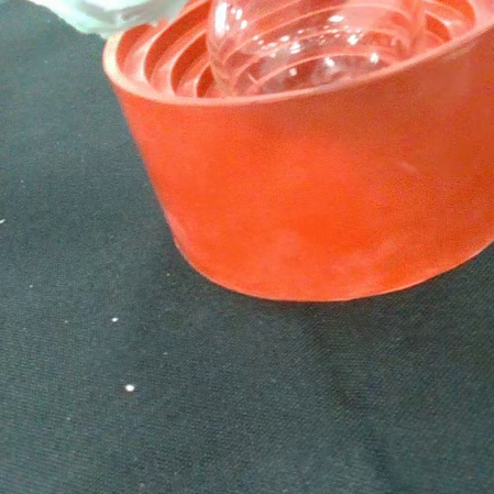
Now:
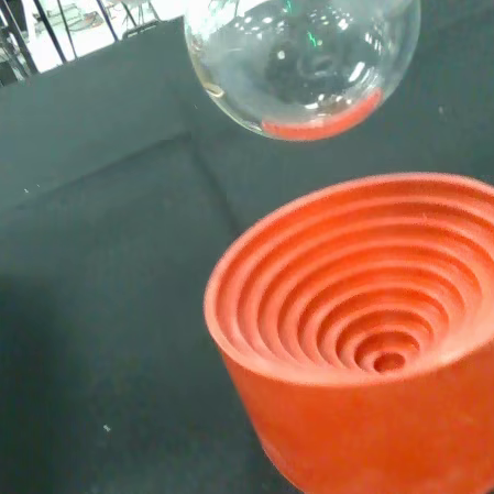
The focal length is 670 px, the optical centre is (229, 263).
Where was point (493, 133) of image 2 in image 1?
out of view
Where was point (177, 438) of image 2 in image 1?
[79, 230]
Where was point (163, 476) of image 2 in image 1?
[54, 266]
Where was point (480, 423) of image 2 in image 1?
[425, 176]
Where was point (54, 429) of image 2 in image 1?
out of view
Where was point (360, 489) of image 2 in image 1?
[271, 264]
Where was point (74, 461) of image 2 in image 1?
out of view
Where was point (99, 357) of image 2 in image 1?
[10, 155]
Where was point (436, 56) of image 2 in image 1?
out of view
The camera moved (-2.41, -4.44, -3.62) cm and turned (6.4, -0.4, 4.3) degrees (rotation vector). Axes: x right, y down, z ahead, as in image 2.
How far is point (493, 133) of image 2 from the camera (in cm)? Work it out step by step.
In image 1: out of view, so can't triangulate
Depth ≈ 32.4 cm
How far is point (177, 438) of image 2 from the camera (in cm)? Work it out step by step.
In image 1: (79, 230)
Lens distortion: small
Corrected for the turn = (79, 230) rotated by (-6.4, 0.4, -4.3) degrees = (84, 316)
Shift in y = 316 − 438 = -122 px
Pixels from centre = 316 − 263 = 53 px
Depth = (focal length × move down − pixels from centre × move ahead) ÷ shift = (670 × (-4.44) − 53 × (-3.62)) ÷ (-122) = (-2974.8 − (-191.86)) ÷ (-122) = -2782.94 ÷ (-122) = 22.8 cm
